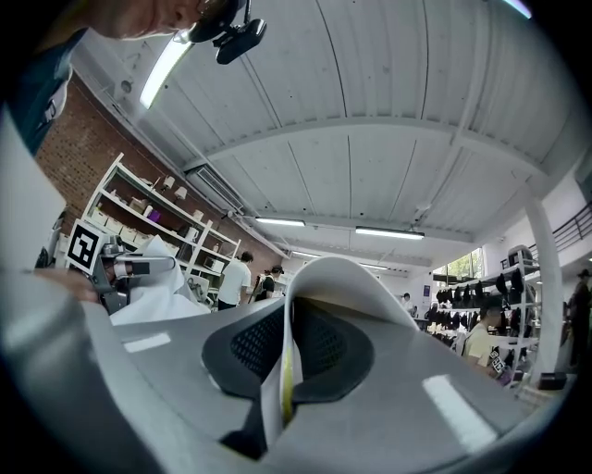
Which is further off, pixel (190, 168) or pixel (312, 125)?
pixel (190, 168)
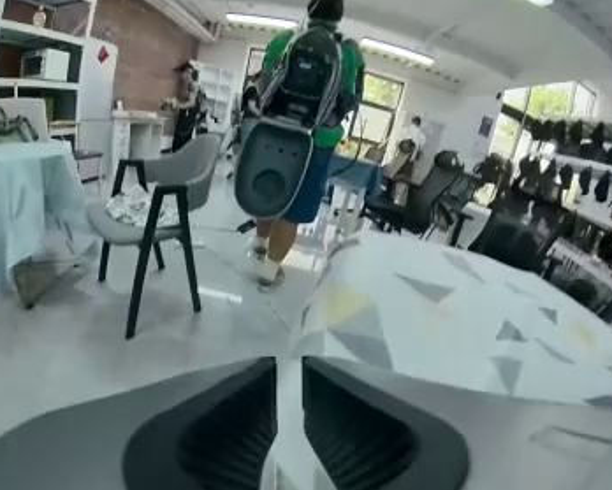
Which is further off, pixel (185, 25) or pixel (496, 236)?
pixel (185, 25)
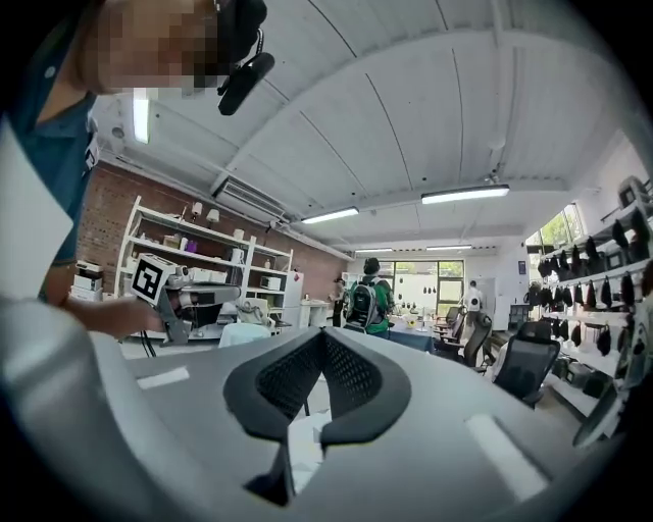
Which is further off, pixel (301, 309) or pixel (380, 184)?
pixel (301, 309)
